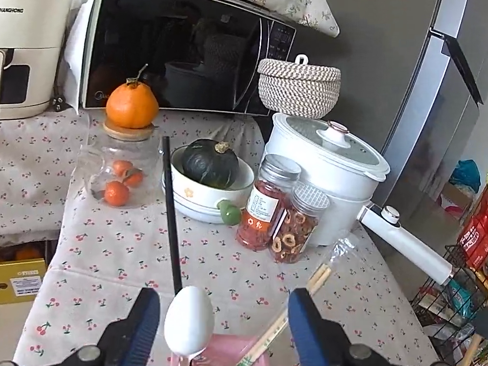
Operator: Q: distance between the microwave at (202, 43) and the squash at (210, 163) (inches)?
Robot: Approximately 10.2 in.
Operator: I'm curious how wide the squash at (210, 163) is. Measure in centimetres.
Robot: Approximately 9.9 cm.
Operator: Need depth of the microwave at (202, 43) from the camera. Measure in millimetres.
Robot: Approximately 508 mm.
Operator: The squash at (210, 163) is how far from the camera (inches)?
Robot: Approximately 18.5 in.
